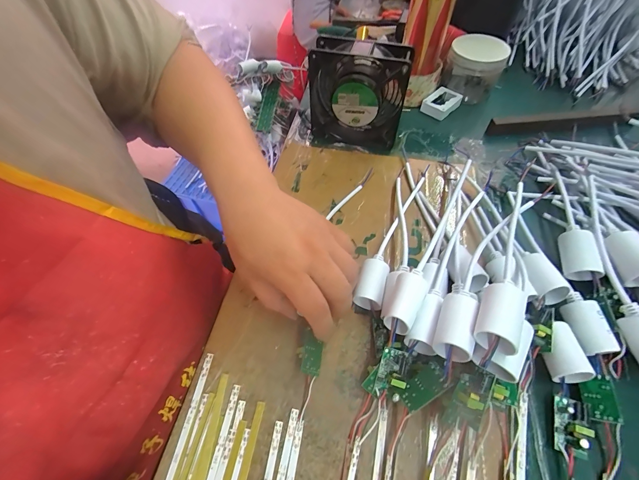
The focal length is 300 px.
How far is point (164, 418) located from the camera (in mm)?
248

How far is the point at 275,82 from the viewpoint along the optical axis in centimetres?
77.0

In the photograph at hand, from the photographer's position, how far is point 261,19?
1.666 m

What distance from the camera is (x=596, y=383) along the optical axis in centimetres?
24.1

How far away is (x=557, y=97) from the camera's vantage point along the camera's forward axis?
48.1 cm

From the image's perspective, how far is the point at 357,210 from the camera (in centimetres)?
36.0

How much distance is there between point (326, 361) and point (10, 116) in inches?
10.69

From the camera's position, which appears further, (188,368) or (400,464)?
(188,368)

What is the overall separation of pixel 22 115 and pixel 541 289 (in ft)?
1.310

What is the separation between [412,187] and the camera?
37.5cm

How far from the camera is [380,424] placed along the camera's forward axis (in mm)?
240

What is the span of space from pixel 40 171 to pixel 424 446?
32.4 centimetres

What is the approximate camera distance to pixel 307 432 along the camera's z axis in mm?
240

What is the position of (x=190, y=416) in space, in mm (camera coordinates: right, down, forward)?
(-106, 145, 246)

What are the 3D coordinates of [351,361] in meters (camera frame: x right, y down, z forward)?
(0.028, 0.109, 0.269)

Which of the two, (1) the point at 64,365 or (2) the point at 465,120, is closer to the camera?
(1) the point at 64,365

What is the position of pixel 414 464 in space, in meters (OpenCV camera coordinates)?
(0.072, 0.170, 0.228)

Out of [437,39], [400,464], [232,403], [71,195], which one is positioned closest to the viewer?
[71,195]

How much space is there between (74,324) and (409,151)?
0.413 metres

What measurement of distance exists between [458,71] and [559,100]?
175mm

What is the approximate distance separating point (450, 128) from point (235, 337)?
40.8 cm

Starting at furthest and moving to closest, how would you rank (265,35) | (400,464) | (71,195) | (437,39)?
(265,35) → (437,39) → (400,464) → (71,195)

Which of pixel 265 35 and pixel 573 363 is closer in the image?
pixel 573 363
